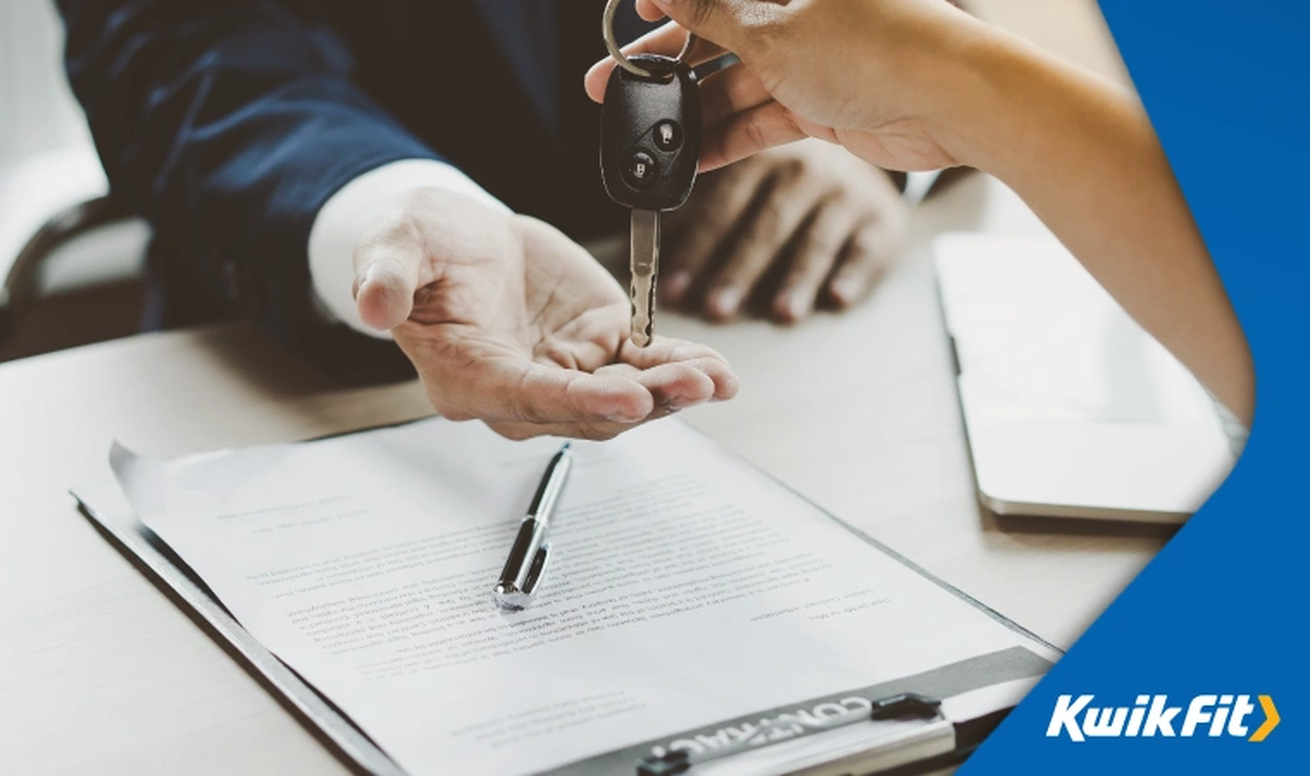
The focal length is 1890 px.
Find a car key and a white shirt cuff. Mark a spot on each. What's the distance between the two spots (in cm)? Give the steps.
Car key: at (648, 161), depth: about 75.2 cm
White shirt cuff: at (359, 218), depth: about 88.8 cm
Gap across the image: about 13.7 cm
Depth gap = 88.8 - 75.2 = 13.6 cm
Distance = sqrt(gap across the image^2 + depth gap^2) = sqrt(13.7^2 + 13.6^2) = 19.3 cm
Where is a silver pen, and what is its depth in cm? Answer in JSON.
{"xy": [533, 538], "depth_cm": 72.4}
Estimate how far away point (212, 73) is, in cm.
99.1
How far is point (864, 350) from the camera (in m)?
0.93
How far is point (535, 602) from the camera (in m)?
0.70
